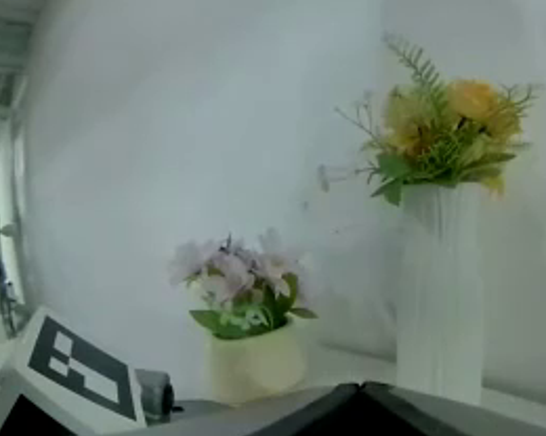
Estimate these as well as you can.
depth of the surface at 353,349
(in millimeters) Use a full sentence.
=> Measured from the camera, the surface at 353,349 is 443mm away.
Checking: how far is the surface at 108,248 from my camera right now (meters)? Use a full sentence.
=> The camera is separated from the surface at 108,248 by 1.056m.
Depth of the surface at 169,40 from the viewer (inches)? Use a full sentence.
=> The range from the camera to the surface at 169,40 is 28.6in.
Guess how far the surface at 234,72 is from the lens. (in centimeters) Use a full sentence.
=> In this image, the depth of the surface at 234,72 is roughly 56.8cm.
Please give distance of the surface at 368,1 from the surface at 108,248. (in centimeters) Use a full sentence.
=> Measured in 3D, the distance from the surface at 368,1 to the surface at 108,248 is 103.5cm.
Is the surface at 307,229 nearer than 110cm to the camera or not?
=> yes
